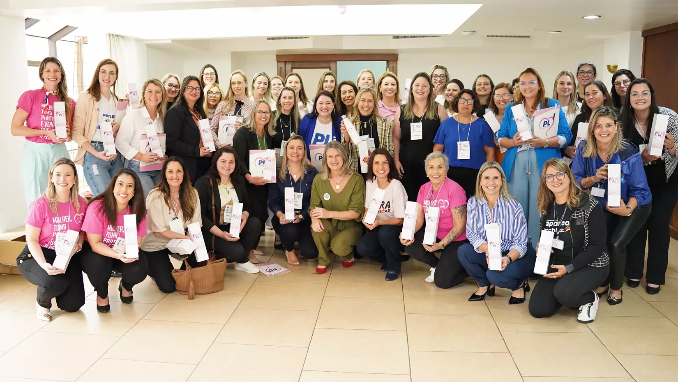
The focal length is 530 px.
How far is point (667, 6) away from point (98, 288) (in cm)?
547

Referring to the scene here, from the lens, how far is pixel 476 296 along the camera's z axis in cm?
410

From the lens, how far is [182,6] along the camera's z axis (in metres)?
4.82

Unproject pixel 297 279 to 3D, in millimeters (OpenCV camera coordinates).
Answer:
(-360, 758, 4579)

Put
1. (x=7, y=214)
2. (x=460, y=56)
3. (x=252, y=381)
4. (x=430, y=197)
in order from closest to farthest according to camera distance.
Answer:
1. (x=252, y=381)
2. (x=430, y=197)
3. (x=7, y=214)
4. (x=460, y=56)

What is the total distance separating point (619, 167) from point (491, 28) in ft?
10.9

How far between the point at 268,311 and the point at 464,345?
138 centimetres

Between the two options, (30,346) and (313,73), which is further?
(313,73)

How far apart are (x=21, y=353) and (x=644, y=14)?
20.1 feet

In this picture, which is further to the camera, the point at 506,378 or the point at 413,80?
the point at 413,80

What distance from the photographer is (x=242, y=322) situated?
3.65 m

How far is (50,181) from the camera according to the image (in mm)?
3629

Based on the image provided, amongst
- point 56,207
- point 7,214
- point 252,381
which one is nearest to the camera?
point 252,381

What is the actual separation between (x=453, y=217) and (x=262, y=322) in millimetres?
1719

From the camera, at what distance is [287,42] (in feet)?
31.8

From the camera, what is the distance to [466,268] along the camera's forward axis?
13.6ft

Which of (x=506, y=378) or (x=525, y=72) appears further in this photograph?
(x=525, y=72)

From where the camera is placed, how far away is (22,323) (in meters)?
3.60

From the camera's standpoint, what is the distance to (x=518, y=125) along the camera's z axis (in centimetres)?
427

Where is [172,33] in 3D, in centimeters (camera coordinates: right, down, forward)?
(-258, -244, 810)

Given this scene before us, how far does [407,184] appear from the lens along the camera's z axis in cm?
500

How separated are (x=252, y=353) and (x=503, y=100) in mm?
3402

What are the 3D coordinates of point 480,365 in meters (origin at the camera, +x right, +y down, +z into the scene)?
(0.80, 0.99, 3.08)
